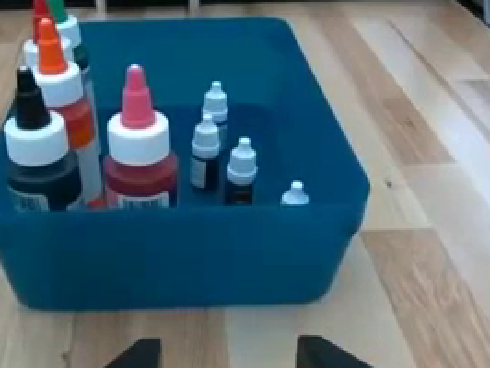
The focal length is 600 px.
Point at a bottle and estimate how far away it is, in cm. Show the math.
Location: (140, 162)
Edge pixels: (141, 70), (141, 205)
Size in the image = 205 − 70 = 135 px
True size ≈ 5.9 cm
Depth = focal length × true size ÷ size in the image = 600 × 5.9 ÷ 135 = 26.2 cm
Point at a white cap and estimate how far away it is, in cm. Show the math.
Location: (37, 146)
Edge pixels: (8, 145), (64, 135)
Size in the image = √((64 − 8)² + (145 − 135)²) = 57 px
True size ≈ 2.5 cm
Depth = focal length × true size ÷ size in the image = 600 × 2.5 ÷ 57 = 26.3 cm
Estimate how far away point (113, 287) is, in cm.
30.3
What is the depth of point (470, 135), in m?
0.455
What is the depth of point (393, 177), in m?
0.411
